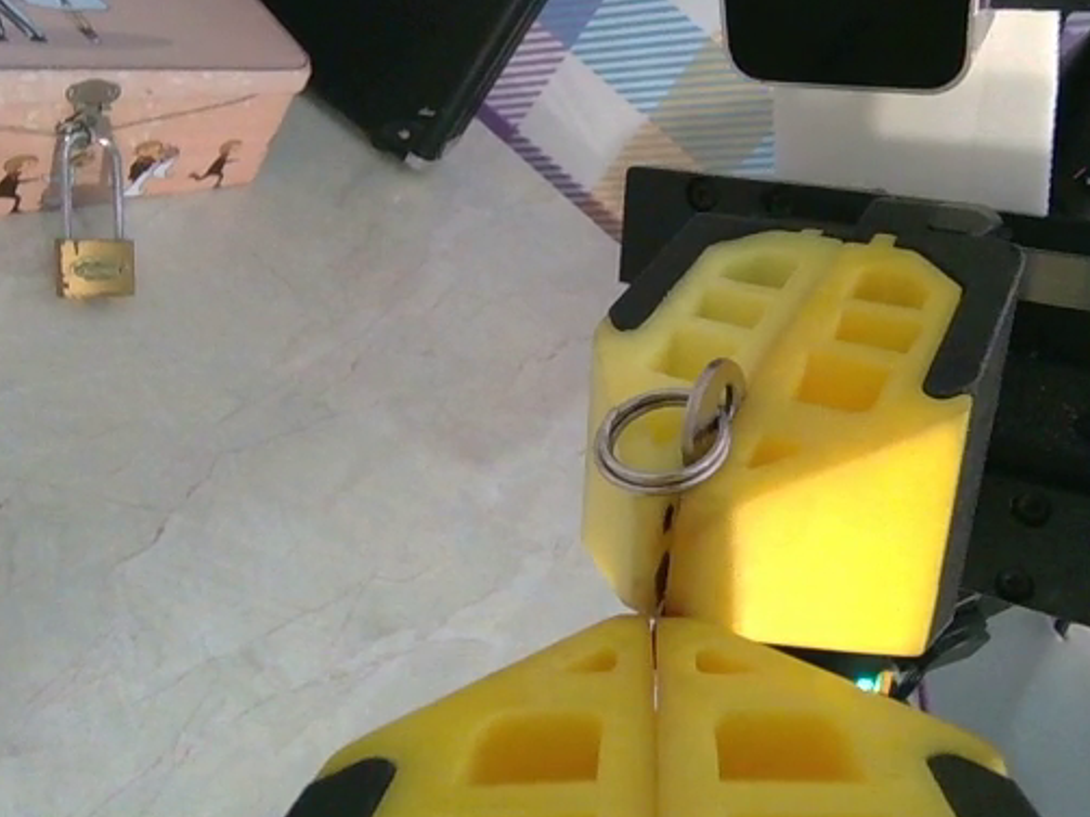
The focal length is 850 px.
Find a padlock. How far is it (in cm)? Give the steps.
Position in the image: (92, 267)
Edges: (91, 81), (95, 295)
Apparent size = √((95 − 91)² + (295 − 81)²) = 214 px
True size ≈ 9.3 cm
Distance from the camera = focal length × true size / apparent size = 850 × 9.3 / 214 = 36.9 cm
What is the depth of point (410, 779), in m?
0.061
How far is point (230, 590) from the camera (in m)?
0.339
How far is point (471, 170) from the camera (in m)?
0.654
